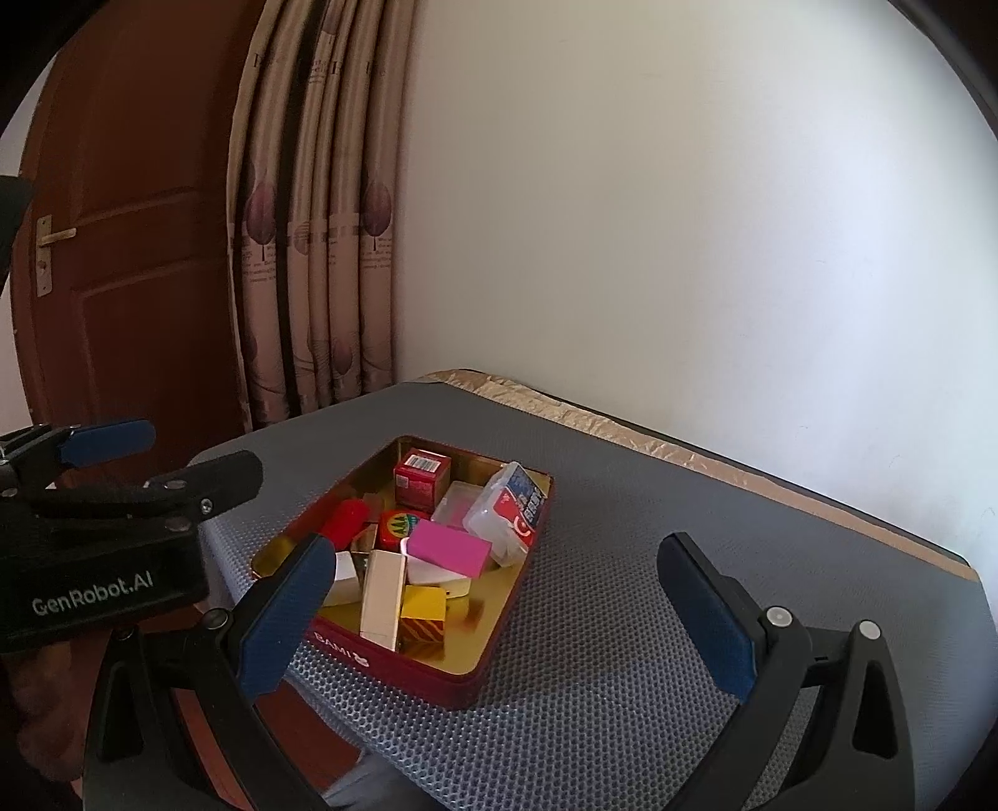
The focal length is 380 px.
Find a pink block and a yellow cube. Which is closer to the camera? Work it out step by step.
Pink block: pixel (438, 544), depth ≈ 27.6 cm
Yellow cube: pixel (424, 604), depth ≈ 23.5 cm
Compare the depths: 23.5 < 27.6
Closer to the camera: yellow cube
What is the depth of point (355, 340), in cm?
90.2
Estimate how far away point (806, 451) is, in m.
0.479
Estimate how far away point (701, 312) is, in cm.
51.5
